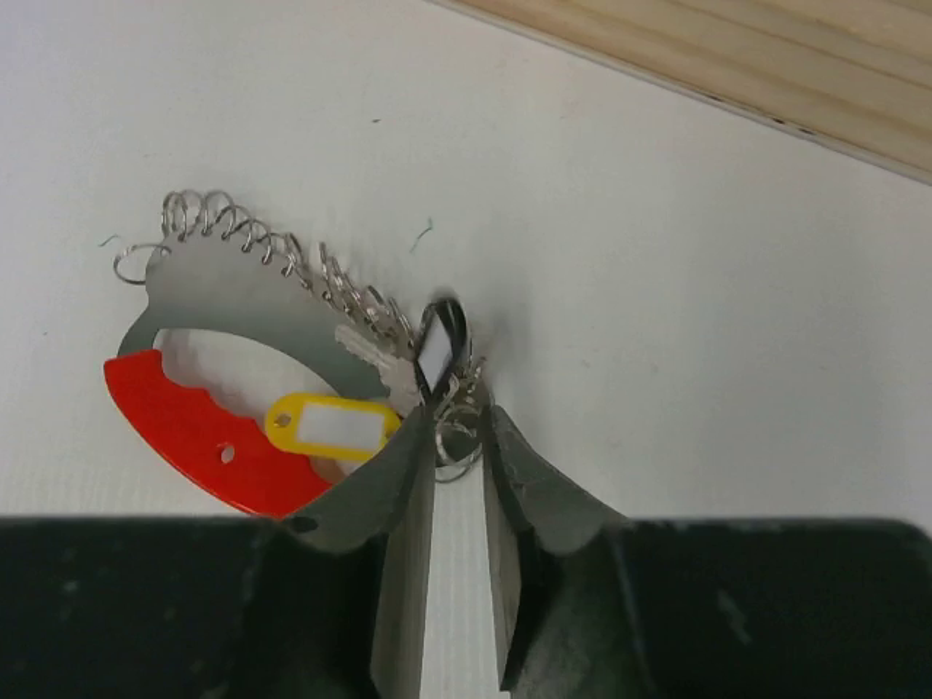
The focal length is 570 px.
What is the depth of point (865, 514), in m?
0.198
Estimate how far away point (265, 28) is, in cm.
26.2
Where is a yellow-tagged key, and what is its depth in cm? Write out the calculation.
Pixel: (306, 423)
Edge pixels: (327, 456), (336, 397)
Span in pixels = √((336 - 327)² + (456 - 397)²) = 60 px
Actual span ≈ 2.1 cm
Distance = focal length × actual span / span in pixels = 570 × 2.1 / 60 = 19.9 cm
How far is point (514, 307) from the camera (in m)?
0.224
